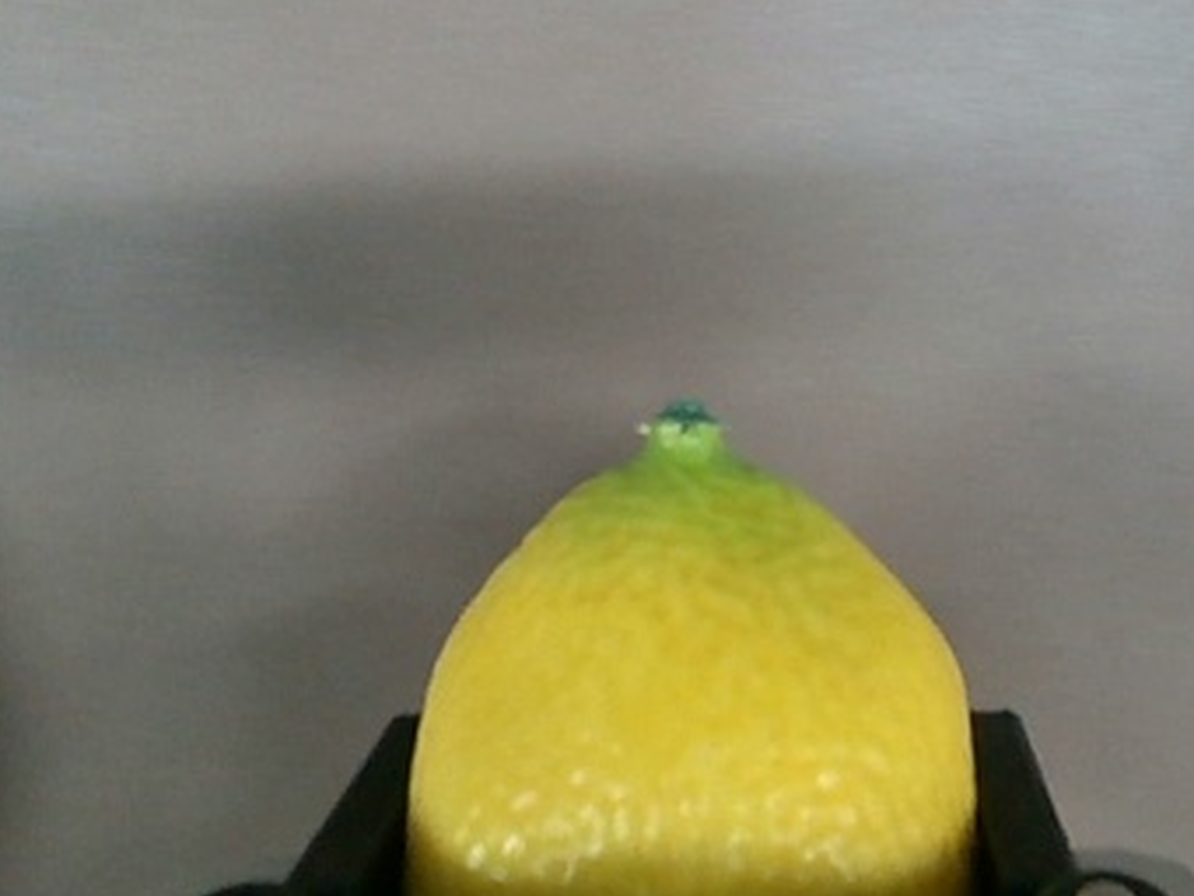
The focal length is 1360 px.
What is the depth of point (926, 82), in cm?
21.3
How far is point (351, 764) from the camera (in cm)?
22.7
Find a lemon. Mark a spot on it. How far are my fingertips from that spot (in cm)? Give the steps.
Where the fingertips would meet: at (706, 764), depth ≈ 16.4 cm
Lemon: at (691, 792), depth ≈ 11.4 cm
Ahead = object depth − fingertip depth = 11.4 − 16.4 = -5.0 cm
Right of the fingertips ≈ 0.2 cm
Down from the fingertips ≈ -1.6 cm
Distance = √(ahead² + right² + down²) = √((-5.0)² + 0.2² + (-1.6)²) = 5.3 cm
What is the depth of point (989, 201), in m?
0.215
